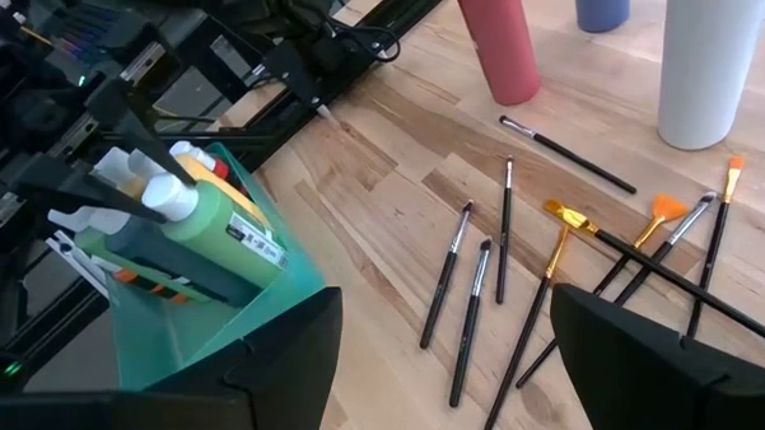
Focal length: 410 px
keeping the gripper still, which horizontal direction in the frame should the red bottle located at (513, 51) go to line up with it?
Left

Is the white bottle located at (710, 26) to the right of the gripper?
Yes

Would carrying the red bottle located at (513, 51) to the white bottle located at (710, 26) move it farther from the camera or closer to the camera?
Closer

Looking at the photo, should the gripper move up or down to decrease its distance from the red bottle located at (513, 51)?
Up

